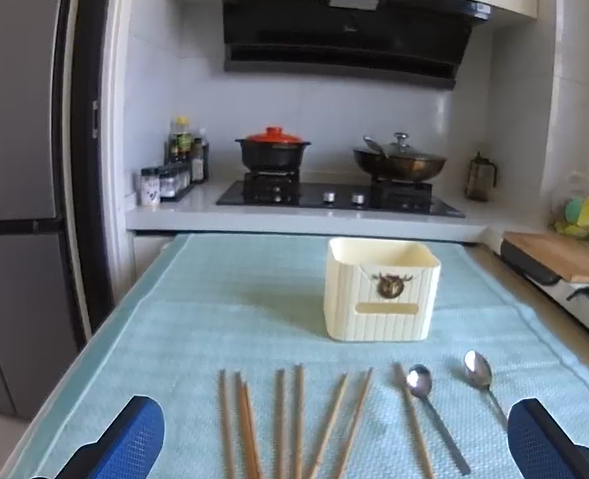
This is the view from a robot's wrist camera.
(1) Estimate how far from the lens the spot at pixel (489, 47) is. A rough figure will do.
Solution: 1.48 meters, roughly.
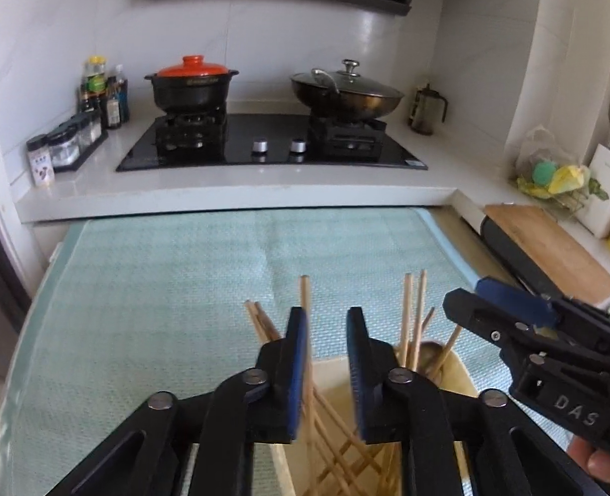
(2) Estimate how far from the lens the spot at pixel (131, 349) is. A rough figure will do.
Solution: 0.33 meters, roughly.
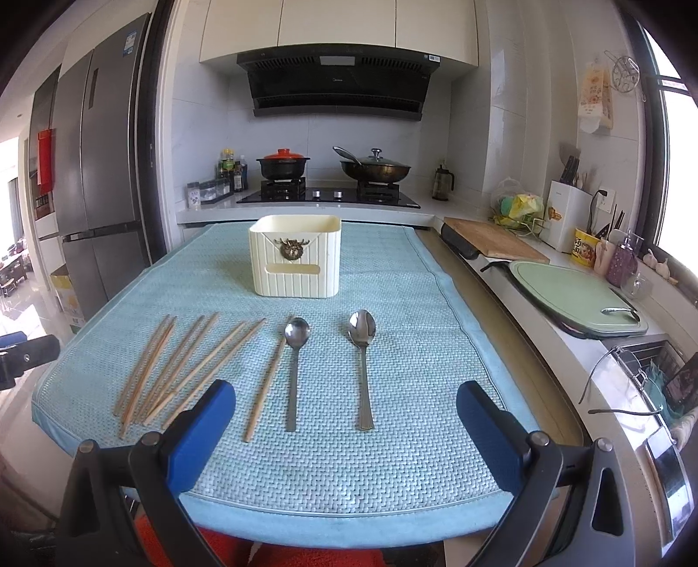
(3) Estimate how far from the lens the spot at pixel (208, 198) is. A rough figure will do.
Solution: 1.01 meters, roughly.
